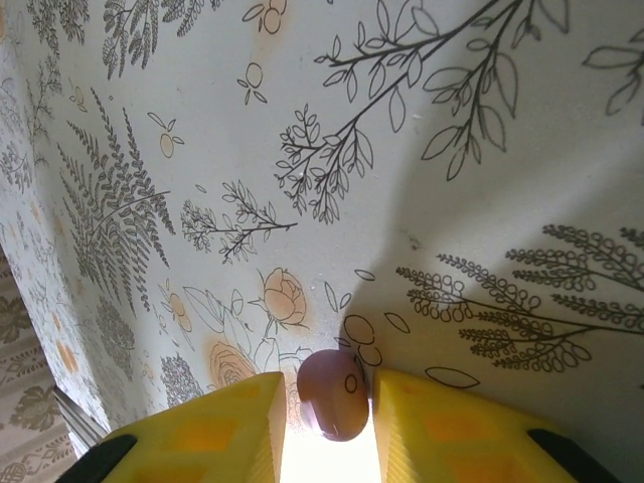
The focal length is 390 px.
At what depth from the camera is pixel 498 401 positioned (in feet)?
0.238

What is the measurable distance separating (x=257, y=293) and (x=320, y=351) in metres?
0.030

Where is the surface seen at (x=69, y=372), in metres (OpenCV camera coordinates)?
(-0.271, 0.140, 0.412)

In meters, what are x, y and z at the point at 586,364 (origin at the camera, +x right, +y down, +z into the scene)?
(0.040, 0.019, 0.060)

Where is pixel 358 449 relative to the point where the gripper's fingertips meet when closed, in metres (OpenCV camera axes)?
(0.008, 0.021, 0.013)

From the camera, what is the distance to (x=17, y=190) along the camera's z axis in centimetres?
32.1

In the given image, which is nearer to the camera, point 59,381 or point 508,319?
point 508,319

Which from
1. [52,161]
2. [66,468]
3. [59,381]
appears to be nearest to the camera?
[52,161]

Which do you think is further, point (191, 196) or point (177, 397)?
point (177, 397)

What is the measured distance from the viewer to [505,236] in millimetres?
63

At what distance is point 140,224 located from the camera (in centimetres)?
16.4

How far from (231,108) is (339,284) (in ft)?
0.172

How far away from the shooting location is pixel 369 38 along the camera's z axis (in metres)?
0.069

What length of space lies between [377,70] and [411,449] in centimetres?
6.3

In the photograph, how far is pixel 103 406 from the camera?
0.342 meters

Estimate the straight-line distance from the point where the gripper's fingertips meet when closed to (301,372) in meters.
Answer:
0.009

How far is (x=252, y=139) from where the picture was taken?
99 millimetres

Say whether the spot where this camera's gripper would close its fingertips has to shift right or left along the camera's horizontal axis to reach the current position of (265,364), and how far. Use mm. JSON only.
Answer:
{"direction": "left", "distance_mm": 21}

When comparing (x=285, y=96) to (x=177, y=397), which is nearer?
(x=285, y=96)

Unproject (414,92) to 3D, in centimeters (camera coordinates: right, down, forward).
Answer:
(1.5, -2.5, 6.6)

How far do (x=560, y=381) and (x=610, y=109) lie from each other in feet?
0.139

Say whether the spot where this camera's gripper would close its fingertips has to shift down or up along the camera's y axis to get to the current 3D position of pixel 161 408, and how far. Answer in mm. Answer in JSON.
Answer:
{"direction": "down", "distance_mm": 59}

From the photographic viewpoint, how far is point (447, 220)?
0.069 meters

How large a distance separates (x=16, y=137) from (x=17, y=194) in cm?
8.1

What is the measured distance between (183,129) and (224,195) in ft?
0.083

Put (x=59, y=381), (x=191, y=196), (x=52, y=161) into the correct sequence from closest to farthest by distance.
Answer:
(x=191, y=196) < (x=52, y=161) < (x=59, y=381)

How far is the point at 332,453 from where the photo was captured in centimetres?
11.6
